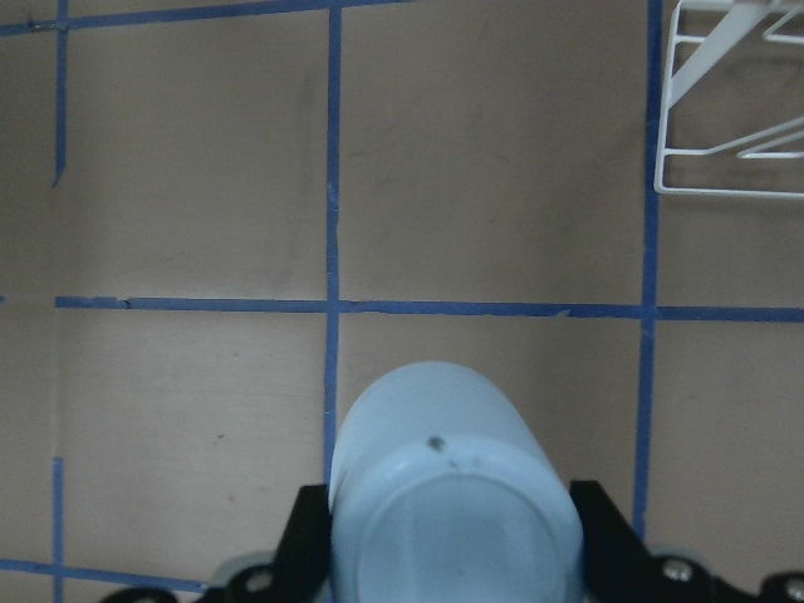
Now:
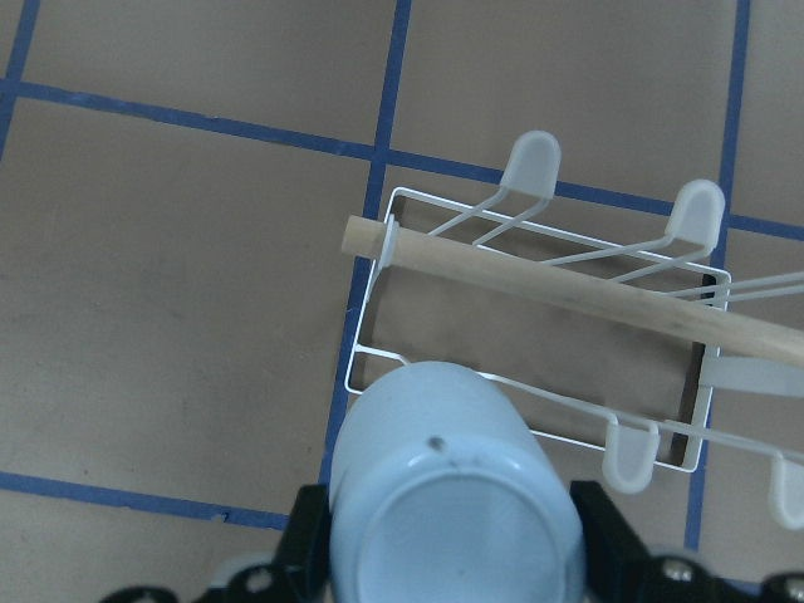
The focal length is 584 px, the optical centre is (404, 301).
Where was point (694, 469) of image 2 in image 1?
out of view
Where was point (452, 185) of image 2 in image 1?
out of view
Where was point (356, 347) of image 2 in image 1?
[663, 152]
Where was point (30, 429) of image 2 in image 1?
[405, 266]
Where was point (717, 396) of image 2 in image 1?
out of view
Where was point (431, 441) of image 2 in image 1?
moved
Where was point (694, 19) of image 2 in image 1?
out of view
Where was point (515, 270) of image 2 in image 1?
out of view
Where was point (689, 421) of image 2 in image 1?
out of view
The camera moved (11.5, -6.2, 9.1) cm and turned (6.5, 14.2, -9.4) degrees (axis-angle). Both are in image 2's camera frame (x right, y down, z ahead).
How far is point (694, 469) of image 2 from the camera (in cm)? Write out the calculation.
In image 1: out of view, so can't triangulate
Depth by eye ≈ 37.4 cm
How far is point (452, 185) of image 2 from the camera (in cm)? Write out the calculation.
In image 1: out of view, so can't triangulate
Depth by eye ≈ 38.2 cm
